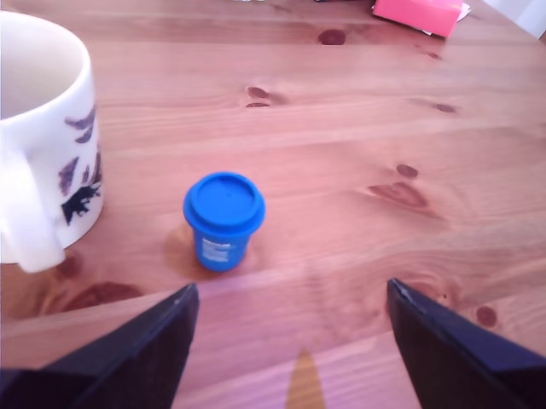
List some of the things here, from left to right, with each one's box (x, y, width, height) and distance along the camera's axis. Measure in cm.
white mug: [0, 11, 103, 262]; 15.5 cm
blue plastic container: [183, 172, 82, 99]; 16.7 cm

